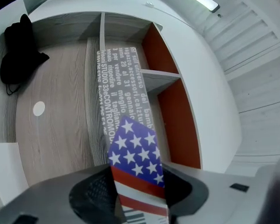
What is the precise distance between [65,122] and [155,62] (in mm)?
392

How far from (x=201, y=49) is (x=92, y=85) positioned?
137.7 cm

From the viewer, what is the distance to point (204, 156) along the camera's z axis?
1.397ft

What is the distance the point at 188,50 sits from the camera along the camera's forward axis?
2.213ft

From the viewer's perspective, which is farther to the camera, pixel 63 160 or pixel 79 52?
pixel 79 52

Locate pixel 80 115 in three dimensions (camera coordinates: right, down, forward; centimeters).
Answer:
(-18.0, 0.9, 23.7)

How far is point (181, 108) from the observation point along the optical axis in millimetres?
259

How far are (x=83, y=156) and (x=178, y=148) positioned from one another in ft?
1.009

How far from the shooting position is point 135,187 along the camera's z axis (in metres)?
0.071

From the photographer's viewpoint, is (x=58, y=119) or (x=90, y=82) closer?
(x=58, y=119)

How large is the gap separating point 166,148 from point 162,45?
389 mm

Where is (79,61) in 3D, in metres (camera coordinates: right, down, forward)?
(-0.229, -0.198, 0.273)

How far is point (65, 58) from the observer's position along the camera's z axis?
25.4 centimetres

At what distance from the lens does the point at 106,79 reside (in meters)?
0.095

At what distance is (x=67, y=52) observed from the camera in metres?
0.260

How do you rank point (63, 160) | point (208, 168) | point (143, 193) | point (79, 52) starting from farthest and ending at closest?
point (208, 168)
point (79, 52)
point (63, 160)
point (143, 193)

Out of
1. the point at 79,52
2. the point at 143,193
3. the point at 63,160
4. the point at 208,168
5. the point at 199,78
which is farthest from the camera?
the point at 199,78

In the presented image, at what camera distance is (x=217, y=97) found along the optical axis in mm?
675

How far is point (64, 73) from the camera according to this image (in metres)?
0.244

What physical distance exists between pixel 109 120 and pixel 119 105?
1.9 cm

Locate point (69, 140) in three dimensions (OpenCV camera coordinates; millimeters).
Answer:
(-206, 80, 209)

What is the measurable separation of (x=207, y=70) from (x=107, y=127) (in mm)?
1057

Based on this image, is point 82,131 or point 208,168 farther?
point 208,168
